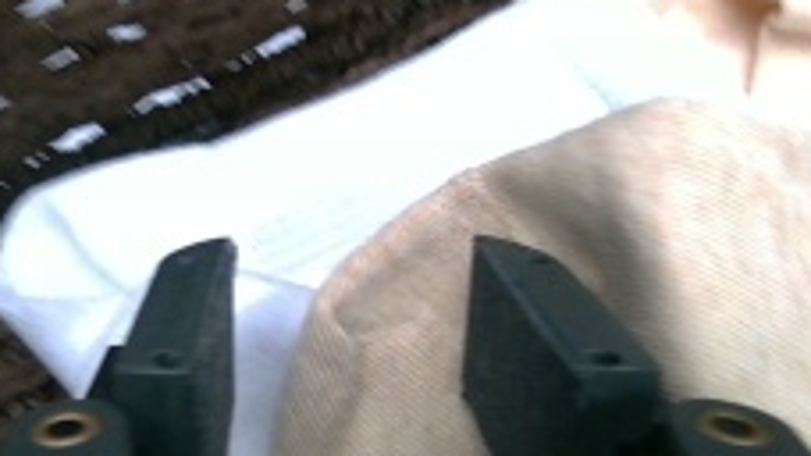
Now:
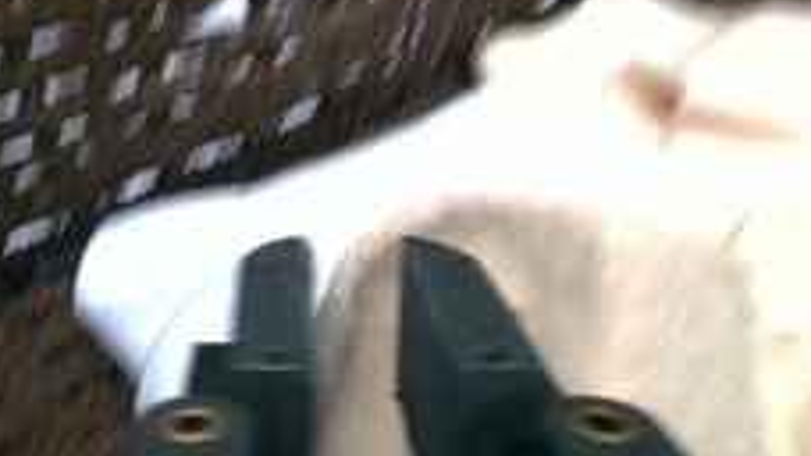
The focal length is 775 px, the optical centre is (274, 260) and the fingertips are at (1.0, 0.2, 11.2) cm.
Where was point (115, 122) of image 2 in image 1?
[32, 63]
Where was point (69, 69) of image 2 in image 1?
out of view
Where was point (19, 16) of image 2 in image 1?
out of view
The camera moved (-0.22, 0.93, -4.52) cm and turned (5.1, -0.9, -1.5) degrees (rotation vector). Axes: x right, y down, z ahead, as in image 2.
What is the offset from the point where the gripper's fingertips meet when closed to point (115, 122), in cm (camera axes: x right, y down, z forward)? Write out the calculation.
Same point in image 1: (32, 63)
Lens distortion: small
Without the rotation = (32, 63) rotated by (-5.1, 0.9, 1.5) degrees = (54, 130)
Shift in x = 54 − 115 = -61 px
Pixels from centre = 54 − 274 = -220 px
Depth = (focal length × move right − pixels from centre × move ahead) ÷ shift = (775 × (-0.22) − (-220) × (-4.52)) ÷ (-61) = (-170.5 − 994.4) ÷ (-61) = -1164.9 ÷ (-61) = 19.1 cm
Right of the camera = (x − centre x) × depth ÷ focal length = (115 − 274) × 19.1 ÷ 775 = -3.9 cm
Down from the camera = (y − centre y) × depth ÷ focal length = (122 − 260) × 19.1 ÷ 775 = -3.4 cm
From the fingertips = (right, down, depth) − fingertips = (-3.9, -3.4, 19.1) − (1.0, 0.2, 11.2) = (-4.9, -3.6, 7.9) cm
If I closed now, would that point be between the fingertips? no
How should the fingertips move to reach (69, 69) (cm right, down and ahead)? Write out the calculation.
Same point in image 1: out of view, so can't triangulate
Depth by eye ≈ 16.7 cm
Right of the camera = (x − centre x) × depth ÷ focal length = (69 − 274) × 16.7 ÷ 775 = -4.4 cm
Down from the camera = (y − centre y) × depth ÷ focal length = (69 − 260) × 16.7 ÷ 775 = -4.1 cm
From the fingertips = (right, down, depth) − fingertips = (-4.4, -4.1, 16.7) − (1.0, 0.2, 11.2) = (-5.4, -4.3, 5.5) cm
If I closed now, would that point be between the fingertips? no
